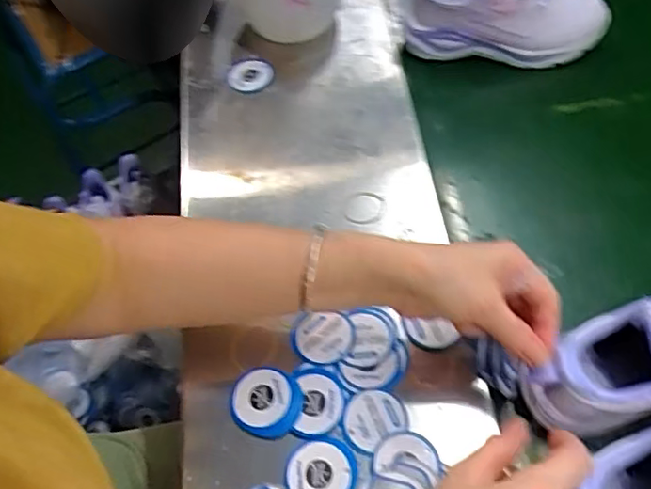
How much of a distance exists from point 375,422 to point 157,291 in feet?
0.613

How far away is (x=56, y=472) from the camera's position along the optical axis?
30.4cm

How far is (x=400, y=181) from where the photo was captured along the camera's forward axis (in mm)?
549

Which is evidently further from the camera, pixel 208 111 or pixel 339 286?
pixel 208 111

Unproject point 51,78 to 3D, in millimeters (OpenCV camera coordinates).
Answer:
(-503, -304, 1079)

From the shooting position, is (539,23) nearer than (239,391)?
No

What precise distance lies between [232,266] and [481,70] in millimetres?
388

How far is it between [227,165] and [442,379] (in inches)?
11.32

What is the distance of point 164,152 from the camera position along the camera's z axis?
109.5 cm

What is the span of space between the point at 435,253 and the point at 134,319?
21.6 cm

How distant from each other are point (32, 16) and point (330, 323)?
90.2cm

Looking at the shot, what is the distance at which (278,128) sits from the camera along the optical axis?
58.7 centimetres

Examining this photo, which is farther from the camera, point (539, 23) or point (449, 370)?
point (539, 23)

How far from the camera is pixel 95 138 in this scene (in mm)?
1110

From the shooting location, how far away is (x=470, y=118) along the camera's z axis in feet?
2.003

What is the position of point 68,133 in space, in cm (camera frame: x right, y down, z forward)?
(-48.9, -21.2, 111.9)

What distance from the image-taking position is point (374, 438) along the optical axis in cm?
43.4

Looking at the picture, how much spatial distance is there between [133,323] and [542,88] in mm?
483

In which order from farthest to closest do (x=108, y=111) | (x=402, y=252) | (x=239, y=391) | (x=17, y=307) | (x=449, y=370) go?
(x=108, y=111) → (x=449, y=370) → (x=239, y=391) → (x=402, y=252) → (x=17, y=307)

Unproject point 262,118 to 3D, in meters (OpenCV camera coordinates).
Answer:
(-0.063, -0.127, 0.592)

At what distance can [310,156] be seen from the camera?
570mm

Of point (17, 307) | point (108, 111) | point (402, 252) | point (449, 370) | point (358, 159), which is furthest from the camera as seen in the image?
point (108, 111)

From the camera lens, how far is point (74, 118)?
1101 millimetres
